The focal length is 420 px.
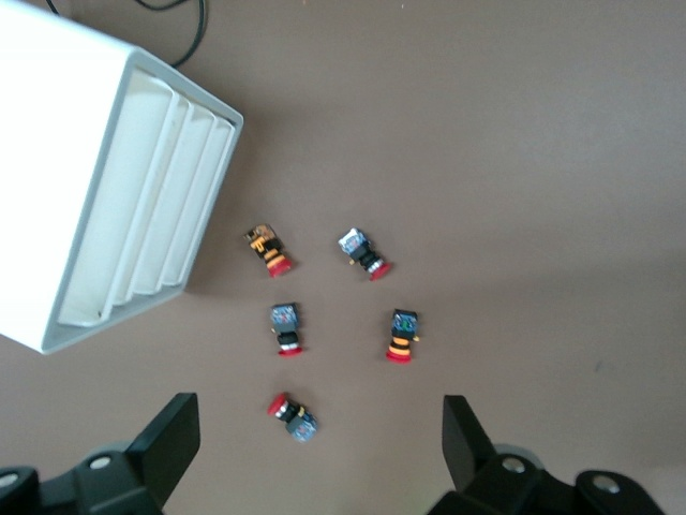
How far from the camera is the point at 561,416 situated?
0.641 m

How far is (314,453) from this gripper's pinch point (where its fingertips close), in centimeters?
57.3

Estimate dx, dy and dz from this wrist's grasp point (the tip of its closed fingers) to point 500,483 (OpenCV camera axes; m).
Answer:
(0.047, -0.009, -0.065)

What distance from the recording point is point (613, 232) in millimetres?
599

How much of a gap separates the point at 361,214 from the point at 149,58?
13.56 inches

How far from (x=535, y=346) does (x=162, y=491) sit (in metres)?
0.615

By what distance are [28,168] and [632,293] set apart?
753 millimetres

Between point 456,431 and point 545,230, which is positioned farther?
point 545,230

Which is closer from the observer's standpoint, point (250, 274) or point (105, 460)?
point (105, 460)

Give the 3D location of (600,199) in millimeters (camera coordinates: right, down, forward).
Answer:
(367, -91, 594)

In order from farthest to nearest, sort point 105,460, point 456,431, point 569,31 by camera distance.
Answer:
point 569,31
point 456,431
point 105,460

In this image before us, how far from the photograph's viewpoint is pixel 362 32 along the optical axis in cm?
58.5

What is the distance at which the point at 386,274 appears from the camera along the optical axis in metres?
0.630

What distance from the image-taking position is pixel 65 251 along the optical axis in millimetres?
362

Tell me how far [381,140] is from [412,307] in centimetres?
25.3

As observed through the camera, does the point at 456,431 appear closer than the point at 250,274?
Yes

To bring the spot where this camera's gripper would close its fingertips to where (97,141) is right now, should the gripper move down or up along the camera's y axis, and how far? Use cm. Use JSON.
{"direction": "up", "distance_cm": 16.4}

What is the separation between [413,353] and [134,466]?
561 millimetres

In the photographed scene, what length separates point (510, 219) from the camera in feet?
1.990

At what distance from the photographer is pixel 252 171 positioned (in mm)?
622

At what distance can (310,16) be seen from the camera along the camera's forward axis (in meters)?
0.587

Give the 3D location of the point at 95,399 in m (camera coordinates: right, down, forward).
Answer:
(-0.421, 0.231, 0.693)

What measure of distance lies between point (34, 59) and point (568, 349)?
723 millimetres

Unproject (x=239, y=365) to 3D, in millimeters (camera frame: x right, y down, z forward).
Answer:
(-172, 166, 667)

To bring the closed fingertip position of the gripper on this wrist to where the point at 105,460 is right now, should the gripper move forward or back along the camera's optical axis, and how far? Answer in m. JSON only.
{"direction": "back", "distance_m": 0.056}

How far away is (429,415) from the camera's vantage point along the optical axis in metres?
0.655

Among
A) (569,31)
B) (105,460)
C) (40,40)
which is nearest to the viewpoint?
(105,460)
